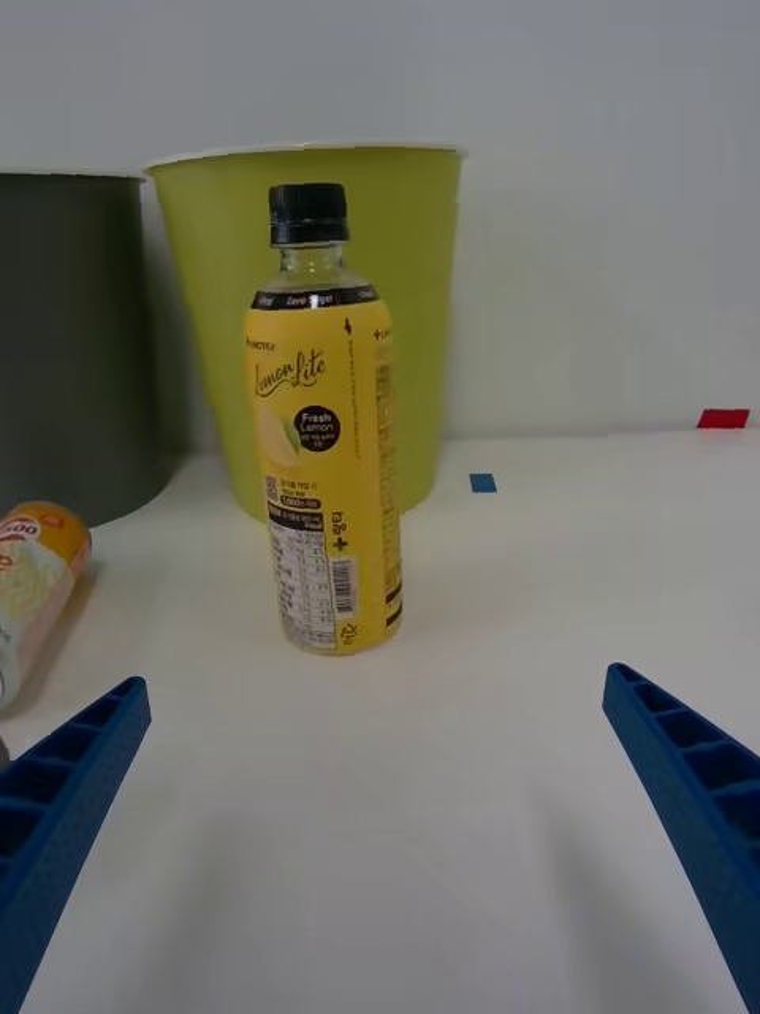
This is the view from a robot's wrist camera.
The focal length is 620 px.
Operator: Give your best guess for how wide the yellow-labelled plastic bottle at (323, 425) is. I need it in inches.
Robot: 2.3 in
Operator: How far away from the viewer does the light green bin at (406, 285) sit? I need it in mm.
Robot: 368 mm
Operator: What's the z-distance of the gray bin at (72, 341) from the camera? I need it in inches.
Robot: 15.5 in
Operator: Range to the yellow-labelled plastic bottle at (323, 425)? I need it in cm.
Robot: 24.9 cm
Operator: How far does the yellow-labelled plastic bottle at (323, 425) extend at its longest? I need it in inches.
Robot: 8.0 in
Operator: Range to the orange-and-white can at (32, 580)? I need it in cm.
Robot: 30.3 cm
